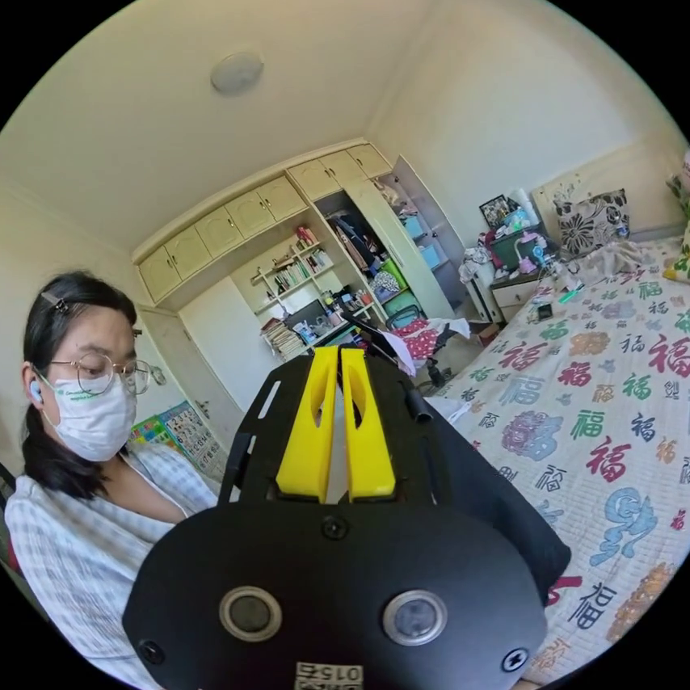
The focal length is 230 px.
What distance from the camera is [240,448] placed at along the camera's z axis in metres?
0.066

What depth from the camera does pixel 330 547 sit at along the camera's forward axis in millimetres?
38

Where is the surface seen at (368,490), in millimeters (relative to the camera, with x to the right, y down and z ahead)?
(7, 41, 56)

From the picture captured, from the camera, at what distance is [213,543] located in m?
0.035

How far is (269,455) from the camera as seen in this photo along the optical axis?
0.211 ft

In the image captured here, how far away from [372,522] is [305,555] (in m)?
0.018

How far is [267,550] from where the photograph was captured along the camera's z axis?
0.119ft

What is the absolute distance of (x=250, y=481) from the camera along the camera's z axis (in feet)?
0.185

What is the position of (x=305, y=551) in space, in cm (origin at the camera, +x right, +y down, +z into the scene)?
(-0.9, 4.6, 3.7)

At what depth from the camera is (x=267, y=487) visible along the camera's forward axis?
56 mm

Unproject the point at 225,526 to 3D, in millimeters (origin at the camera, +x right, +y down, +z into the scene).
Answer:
(-29, 44, 40)

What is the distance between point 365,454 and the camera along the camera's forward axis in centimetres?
6.6

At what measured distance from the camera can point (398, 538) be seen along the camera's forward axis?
0.131 feet
